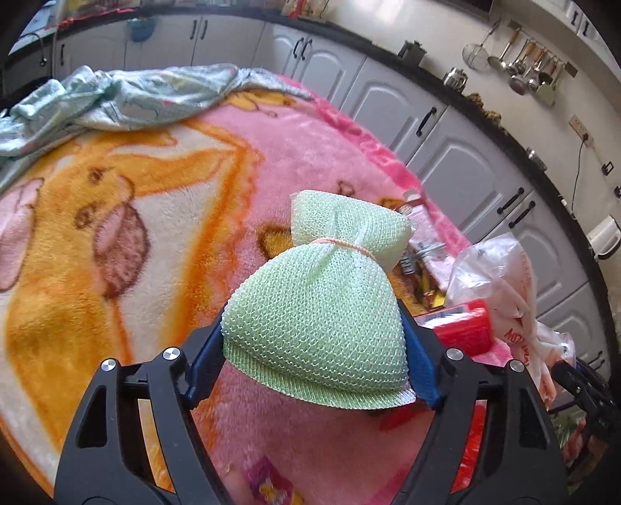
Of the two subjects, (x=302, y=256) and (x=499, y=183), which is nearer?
(x=302, y=256)

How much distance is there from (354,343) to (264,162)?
0.696 ft

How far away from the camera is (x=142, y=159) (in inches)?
7.19

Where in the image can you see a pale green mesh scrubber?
(321, 310)

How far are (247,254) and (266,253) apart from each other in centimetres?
1.5

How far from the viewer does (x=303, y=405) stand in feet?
0.397

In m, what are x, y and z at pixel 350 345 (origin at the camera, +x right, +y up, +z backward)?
(0.015, -0.037, -0.084)

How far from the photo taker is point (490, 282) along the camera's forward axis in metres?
0.116

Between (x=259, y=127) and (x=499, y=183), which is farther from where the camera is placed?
(x=499, y=183)

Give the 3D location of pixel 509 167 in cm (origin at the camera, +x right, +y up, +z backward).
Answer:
(62.5, 25.2, -52.7)

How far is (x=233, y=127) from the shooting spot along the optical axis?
264mm

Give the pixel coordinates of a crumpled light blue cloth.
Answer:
[116, 101]

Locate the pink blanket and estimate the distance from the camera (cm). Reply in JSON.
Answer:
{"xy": [271, 147], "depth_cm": 26.2}

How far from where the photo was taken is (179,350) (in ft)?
0.231

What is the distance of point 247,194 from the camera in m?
0.205

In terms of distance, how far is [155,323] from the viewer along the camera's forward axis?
4.60 inches

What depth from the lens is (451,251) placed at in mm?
281

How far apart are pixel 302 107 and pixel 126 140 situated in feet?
0.966

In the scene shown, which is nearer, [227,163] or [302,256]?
[302,256]

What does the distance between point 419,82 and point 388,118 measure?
0.204 m
